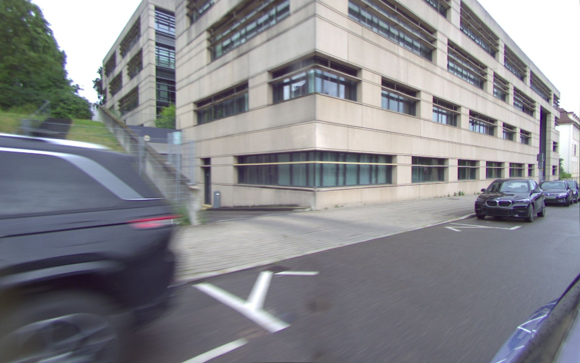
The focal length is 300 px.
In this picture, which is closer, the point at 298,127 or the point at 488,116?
the point at 298,127

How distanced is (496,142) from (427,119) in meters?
15.2

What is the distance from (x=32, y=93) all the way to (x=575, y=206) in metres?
42.8

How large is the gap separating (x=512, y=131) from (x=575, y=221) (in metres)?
31.9

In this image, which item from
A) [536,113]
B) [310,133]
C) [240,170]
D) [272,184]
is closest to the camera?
[310,133]

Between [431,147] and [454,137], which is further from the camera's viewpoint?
[454,137]

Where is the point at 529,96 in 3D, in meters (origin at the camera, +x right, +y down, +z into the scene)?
(31.51, -10.15, 38.91)

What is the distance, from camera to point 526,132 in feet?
129

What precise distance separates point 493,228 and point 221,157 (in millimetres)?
15252

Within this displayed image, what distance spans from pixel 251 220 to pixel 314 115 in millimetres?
5753

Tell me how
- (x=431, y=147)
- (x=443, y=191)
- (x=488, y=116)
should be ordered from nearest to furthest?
(x=431, y=147), (x=443, y=191), (x=488, y=116)

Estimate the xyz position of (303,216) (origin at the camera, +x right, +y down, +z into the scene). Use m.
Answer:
(0.63, 1.35, 11.03)

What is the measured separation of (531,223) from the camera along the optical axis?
1021 centimetres

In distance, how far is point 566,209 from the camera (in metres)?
15.0

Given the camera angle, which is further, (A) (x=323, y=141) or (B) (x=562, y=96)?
(B) (x=562, y=96)

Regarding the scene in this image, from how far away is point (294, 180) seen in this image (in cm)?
1544

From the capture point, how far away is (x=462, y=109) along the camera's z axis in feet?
80.5

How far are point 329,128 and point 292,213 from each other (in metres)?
4.32

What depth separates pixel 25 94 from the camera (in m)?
27.8

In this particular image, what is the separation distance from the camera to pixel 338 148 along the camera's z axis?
1434 cm

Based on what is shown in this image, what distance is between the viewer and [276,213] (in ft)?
40.0

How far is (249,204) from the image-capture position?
17472 mm

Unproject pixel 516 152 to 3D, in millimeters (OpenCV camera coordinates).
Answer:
(27149, -2869, 35353)
